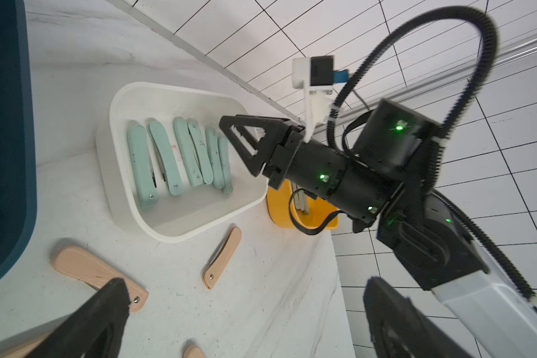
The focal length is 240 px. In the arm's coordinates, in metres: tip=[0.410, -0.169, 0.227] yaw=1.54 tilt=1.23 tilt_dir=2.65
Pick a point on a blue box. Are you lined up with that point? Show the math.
Blue box: at (26, 127)
Going straight down, the gripper lands at: (49, 297)
Error right in the image ≈ -0.068 m
Error up in the image ≈ 0.095 m
Image right, in the arm's axes = (cos(yaw), sin(yaw)) = (cos(1.54), sin(1.54)) = (0.031, 1.000)
Image up, in the arm's axes = (-sin(yaw), cos(yaw)) = (-1.000, 0.031)
Move = error right × image right + error up × image up = -0.068 × (0.031, 1.000) + 0.095 × (-1.000, 0.031) = (-0.097, -0.065) m
Goal = tip + move = (0.410, -0.169) + (-0.097, -0.065) = (0.313, -0.234) m
Distance to move = √((-0.097)² + (-0.065)²) = 0.117 m
Lined up (within 0.02 m)? 0.117 ≥ 0.02, so no
